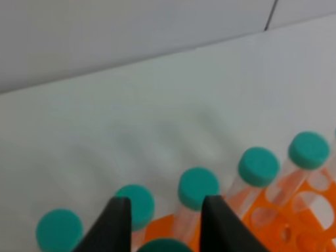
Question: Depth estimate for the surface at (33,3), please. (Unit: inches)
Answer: About 12.1 in.

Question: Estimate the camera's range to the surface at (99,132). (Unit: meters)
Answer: About 0.342 m.

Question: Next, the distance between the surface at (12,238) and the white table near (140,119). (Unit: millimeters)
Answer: About 145 mm.

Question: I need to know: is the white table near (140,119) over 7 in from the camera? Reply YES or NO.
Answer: YES.

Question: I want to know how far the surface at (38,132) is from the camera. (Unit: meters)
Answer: About 0.334 m.

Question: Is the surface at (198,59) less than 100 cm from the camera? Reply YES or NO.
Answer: YES.

